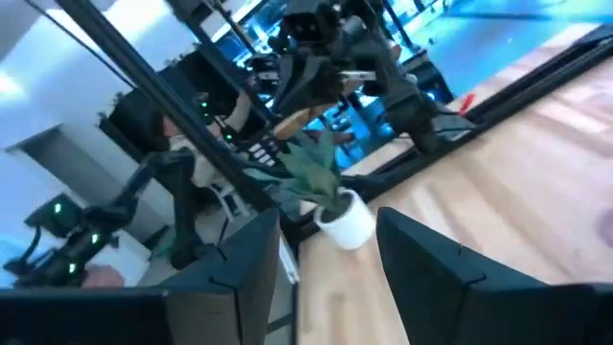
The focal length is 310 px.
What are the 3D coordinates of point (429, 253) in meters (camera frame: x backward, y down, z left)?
(-0.074, 0.019, -0.029)

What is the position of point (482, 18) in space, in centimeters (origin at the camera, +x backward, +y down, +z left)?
(-301.1, -150.2, -172.0)

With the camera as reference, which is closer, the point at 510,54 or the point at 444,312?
the point at 444,312

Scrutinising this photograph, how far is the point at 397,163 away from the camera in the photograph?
0.709m

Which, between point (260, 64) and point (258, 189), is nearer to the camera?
point (260, 64)

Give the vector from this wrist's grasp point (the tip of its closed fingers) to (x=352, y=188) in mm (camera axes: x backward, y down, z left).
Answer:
(-575, 14, -93)

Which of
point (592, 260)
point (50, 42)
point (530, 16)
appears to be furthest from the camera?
point (50, 42)

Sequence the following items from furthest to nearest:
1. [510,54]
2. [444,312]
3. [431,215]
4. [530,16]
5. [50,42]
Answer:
1. [50,42]
2. [530,16]
3. [510,54]
4. [431,215]
5. [444,312]

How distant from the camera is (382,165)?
0.738 meters

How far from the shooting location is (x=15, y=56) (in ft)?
11.344

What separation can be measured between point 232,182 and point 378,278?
0.365 metres

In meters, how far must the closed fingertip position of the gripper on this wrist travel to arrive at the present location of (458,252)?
0.043

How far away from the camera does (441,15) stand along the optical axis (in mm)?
3707

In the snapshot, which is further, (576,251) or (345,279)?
(345,279)

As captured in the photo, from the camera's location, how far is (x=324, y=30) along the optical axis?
1.184ft

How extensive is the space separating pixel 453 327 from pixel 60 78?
4.734 metres

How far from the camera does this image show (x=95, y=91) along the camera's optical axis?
148.00 inches

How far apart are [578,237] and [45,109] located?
4880 millimetres

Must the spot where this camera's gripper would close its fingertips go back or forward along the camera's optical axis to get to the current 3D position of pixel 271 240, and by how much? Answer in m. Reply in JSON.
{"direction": "back", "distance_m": 0.025}

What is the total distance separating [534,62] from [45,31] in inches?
179.45

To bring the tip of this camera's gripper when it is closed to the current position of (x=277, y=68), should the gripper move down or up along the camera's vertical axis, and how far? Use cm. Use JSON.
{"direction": "up", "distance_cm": 15.2}

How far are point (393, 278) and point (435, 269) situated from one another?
0.025 meters

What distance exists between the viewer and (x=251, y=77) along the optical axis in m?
0.445

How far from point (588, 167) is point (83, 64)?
4555 mm

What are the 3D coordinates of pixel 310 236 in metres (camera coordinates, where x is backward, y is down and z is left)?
(-0.749, 0.150, -0.013)

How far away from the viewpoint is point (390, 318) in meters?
0.443

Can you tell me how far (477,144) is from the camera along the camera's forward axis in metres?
0.605
